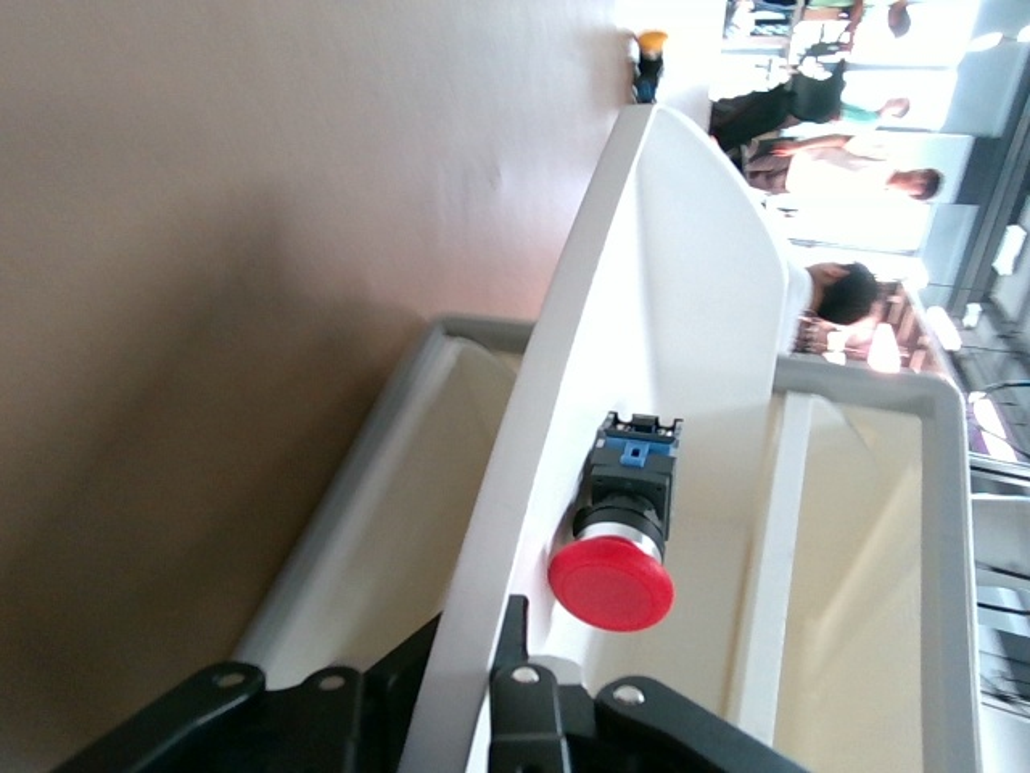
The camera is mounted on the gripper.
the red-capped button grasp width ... 3.7 centimeters.
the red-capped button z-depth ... 18.4 centimeters.
